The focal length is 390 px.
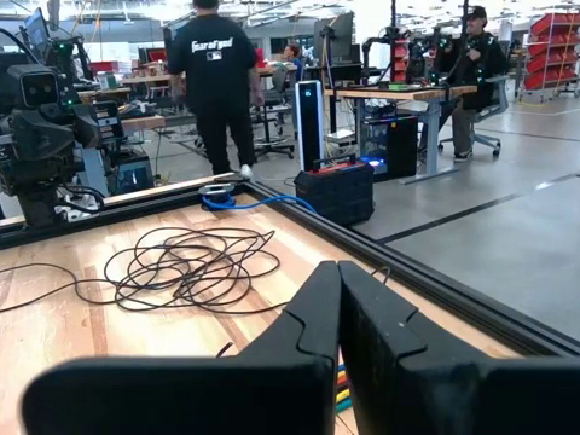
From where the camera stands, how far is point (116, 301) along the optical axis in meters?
0.465

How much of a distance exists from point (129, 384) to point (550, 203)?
3136 mm

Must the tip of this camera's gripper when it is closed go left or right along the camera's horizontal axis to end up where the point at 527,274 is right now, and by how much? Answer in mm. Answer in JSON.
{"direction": "right", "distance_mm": 1132}

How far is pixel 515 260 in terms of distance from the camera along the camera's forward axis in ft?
6.466

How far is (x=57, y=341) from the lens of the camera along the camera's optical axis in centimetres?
40.4

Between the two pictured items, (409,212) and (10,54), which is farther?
(409,212)

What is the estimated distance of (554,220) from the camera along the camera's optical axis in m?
2.361

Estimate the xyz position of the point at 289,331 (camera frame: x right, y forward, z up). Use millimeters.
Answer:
(0, 66, -19)

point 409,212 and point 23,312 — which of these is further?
point 409,212

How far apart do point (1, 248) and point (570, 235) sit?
2.575 metres

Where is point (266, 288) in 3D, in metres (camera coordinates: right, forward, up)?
(-0.028, 0.465, -0.084)

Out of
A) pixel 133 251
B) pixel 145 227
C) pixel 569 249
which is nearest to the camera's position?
pixel 133 251

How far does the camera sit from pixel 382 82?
142.16 inches

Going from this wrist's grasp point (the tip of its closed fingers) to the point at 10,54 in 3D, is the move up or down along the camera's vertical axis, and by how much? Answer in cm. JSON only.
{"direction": "up", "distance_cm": 24.2}

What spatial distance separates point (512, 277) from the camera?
1833 millimetres

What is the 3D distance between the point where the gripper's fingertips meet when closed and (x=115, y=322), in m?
0.389

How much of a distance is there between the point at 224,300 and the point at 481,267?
182.8 centimetres

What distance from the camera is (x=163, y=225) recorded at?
679mm

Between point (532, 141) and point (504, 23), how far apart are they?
146.6 cm

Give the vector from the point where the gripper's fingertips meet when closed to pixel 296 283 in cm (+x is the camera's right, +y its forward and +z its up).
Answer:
(-0.6, 36.1, -6.1)

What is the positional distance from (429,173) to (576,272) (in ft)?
5.560

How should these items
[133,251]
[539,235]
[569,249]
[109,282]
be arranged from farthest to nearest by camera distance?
[539,235], [569,249], [133,251], [109,282]

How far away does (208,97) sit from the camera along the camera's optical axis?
235.0 centimetres

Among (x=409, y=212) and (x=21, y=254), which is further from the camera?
(x=409, y=212)

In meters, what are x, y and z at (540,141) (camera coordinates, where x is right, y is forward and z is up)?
(2.691, 4.062, 0.810)

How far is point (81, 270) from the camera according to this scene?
1.801ft

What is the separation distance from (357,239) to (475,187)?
2.839 meters
